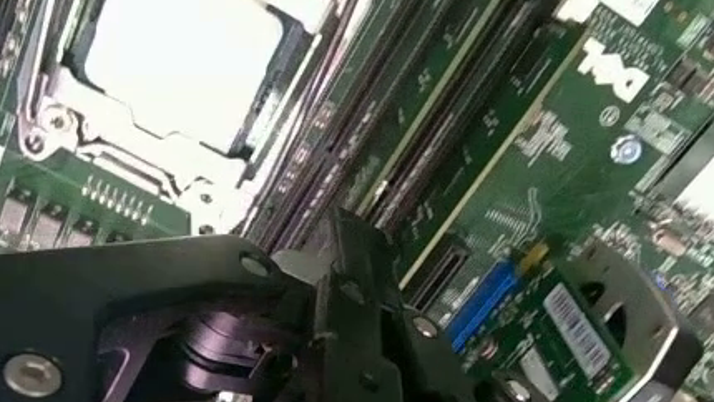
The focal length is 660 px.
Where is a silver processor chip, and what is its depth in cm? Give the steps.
Position in the image: (181, 47)
Edges: (102, 11), (257, 89)
Apparent span = √((257 − 102)² + (89 − 11)²) = 174 px
Real span ≈ 4.3 cm
Depth = focal length × real span / apparent span = 660 × 4.3 / 174 = 16.3 cm
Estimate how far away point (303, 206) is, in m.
0.197
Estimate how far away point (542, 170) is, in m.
0.190
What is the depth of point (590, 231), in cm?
19.8
